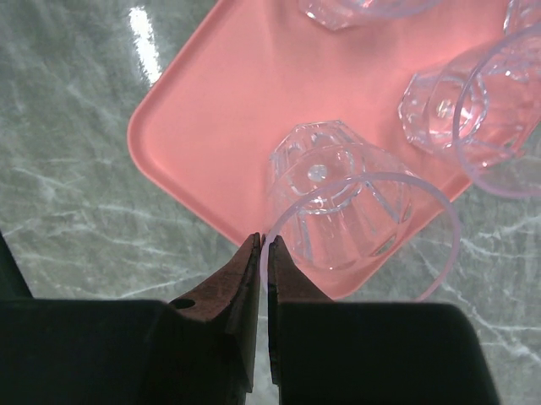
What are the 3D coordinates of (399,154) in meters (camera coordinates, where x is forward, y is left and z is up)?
(0.255, -0.094, 0.035)

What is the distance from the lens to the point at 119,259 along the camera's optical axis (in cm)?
27.3

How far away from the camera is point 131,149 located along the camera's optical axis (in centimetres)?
23.1

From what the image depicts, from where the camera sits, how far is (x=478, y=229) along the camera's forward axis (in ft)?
0.931

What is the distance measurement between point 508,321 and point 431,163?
189 mm

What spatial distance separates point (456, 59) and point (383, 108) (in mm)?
60

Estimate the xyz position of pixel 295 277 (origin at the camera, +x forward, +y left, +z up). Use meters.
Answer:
(0.094, -0.005, -0.022)

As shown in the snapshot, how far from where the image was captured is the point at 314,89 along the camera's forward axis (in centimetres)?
23.7

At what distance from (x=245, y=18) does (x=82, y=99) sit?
0.416ft

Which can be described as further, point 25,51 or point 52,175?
point 52,175

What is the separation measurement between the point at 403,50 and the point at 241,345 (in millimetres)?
232

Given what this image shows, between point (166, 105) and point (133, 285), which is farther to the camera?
point (133, 285)

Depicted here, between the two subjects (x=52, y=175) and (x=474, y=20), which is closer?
(x=474, y=20)

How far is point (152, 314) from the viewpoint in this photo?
33 millimetres

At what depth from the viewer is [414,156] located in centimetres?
25.6

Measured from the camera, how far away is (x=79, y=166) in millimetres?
247

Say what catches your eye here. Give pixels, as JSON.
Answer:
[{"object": "clear glass", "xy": [355, 218]}]

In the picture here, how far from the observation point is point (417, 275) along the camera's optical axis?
0.969 ft
